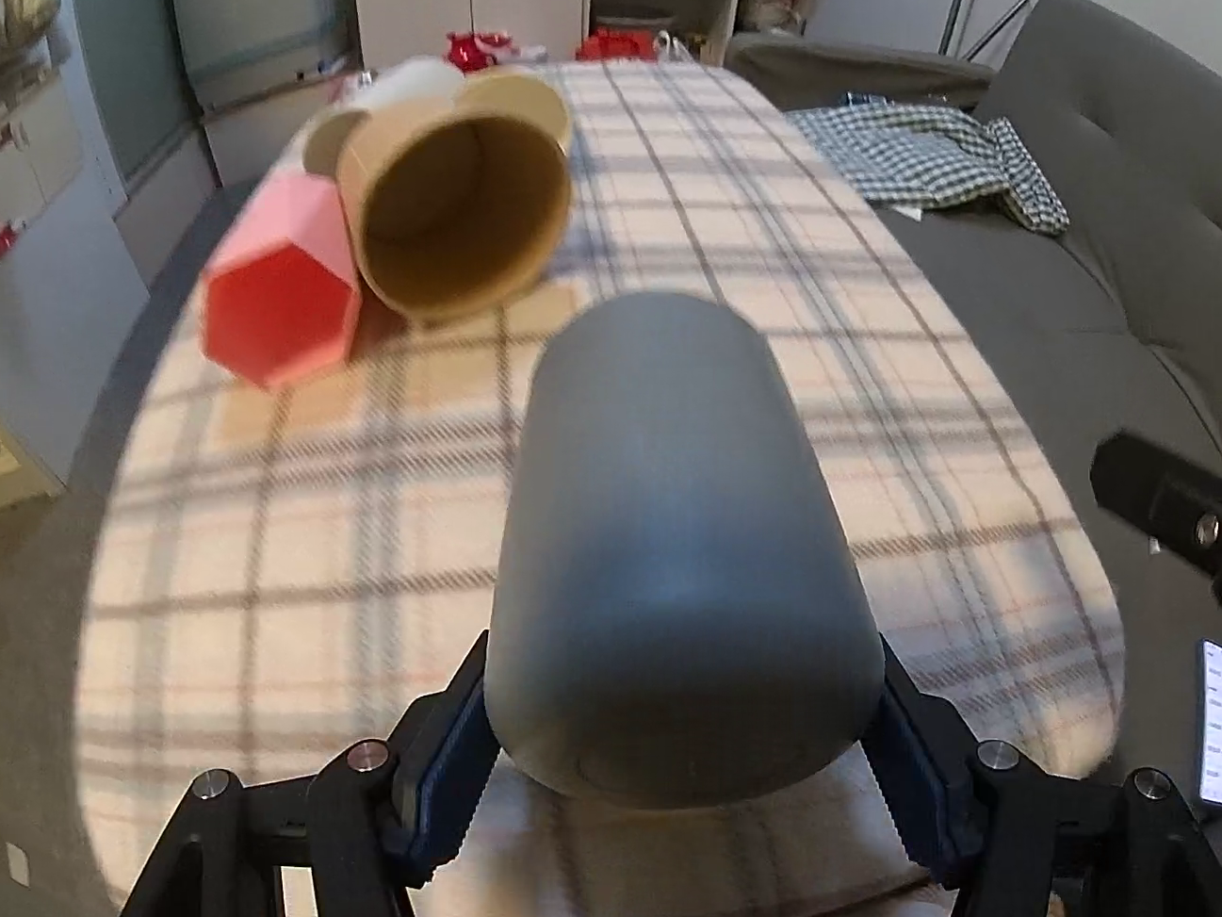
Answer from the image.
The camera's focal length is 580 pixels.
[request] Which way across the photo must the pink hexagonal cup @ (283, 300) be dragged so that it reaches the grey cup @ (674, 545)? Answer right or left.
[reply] right
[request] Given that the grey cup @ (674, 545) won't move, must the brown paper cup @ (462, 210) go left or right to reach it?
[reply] right
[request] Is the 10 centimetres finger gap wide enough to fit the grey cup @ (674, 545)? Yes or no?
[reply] yes
